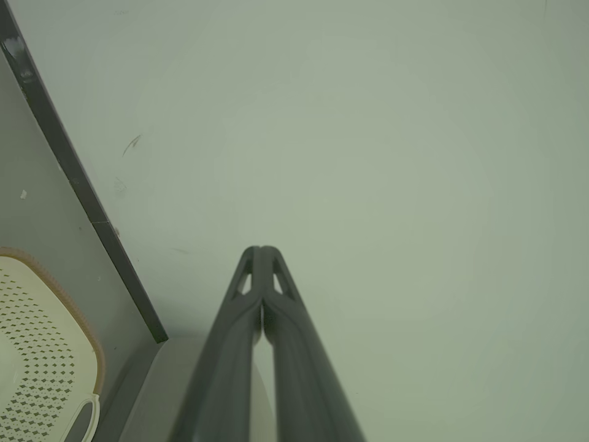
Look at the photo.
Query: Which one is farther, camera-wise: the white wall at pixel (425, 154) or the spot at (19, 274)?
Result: the white wall at pixel (425, 154)
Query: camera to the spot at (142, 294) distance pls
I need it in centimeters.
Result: roughly 77.6 cm
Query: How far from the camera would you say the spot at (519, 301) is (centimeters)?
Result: roughly 66.0 cm
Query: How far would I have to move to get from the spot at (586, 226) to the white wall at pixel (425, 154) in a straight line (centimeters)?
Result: roughly 30.1 cm
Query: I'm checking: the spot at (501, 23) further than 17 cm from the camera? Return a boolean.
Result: true
